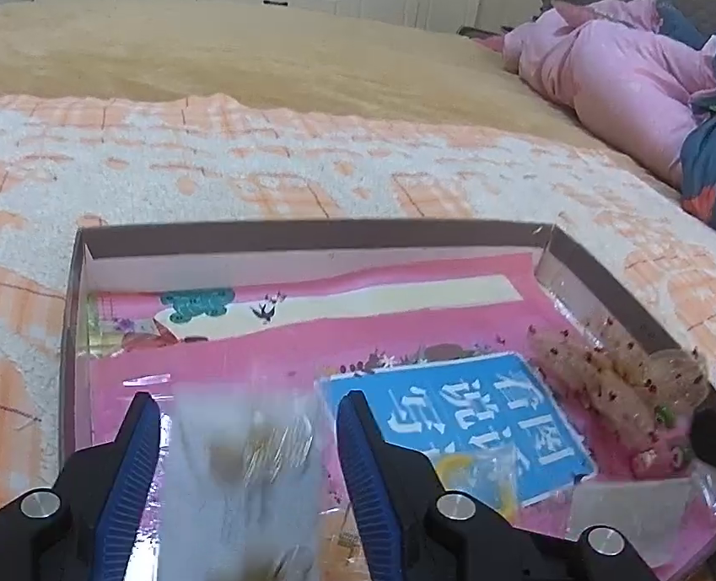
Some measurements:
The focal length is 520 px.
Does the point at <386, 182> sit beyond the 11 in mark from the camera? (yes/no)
Yes

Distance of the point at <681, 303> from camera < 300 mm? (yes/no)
No

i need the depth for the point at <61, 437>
About 13.2 cm.

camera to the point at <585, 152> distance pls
Maybe 71.3 cm.

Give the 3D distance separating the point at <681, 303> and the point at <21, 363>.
46.2 cm

